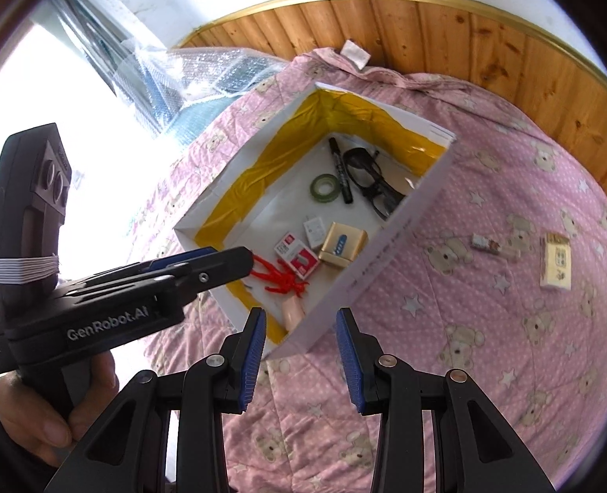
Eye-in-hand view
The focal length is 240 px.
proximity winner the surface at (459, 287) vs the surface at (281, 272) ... The surface at (459, 287).
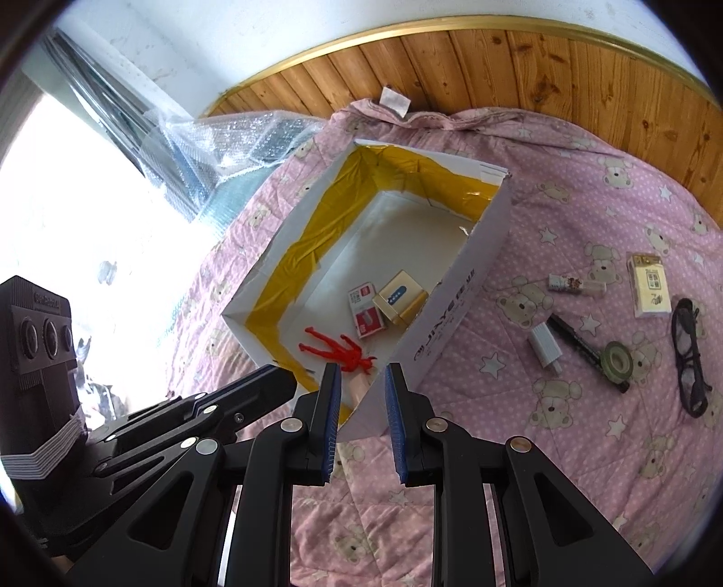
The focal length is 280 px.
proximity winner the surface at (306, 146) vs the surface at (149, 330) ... The surface at (306, 146).
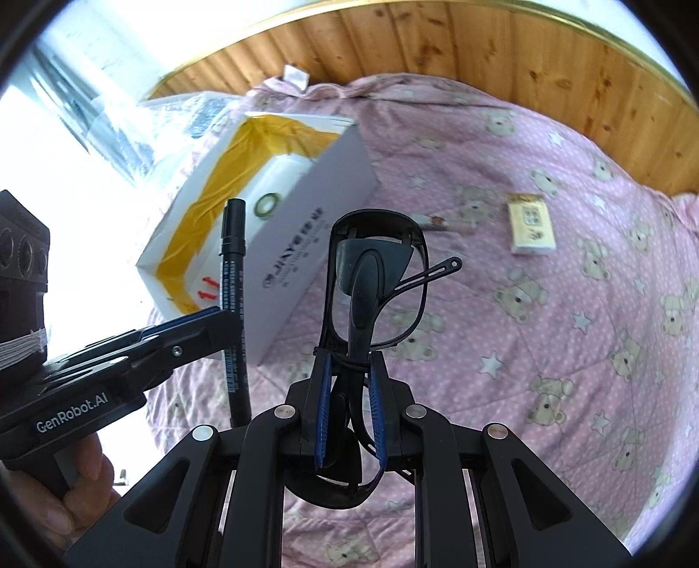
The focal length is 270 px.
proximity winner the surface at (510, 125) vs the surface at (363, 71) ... The surface at (510, 125).
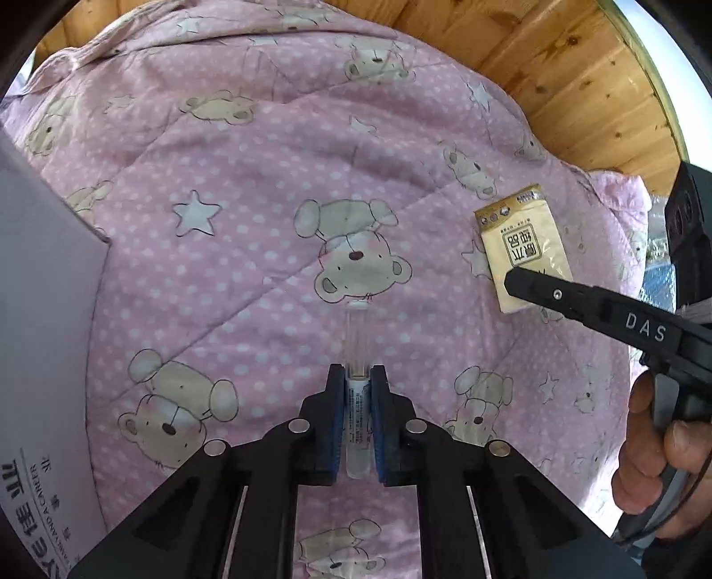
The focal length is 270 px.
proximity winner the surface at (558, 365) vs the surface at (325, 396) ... The surface at (325, 396).
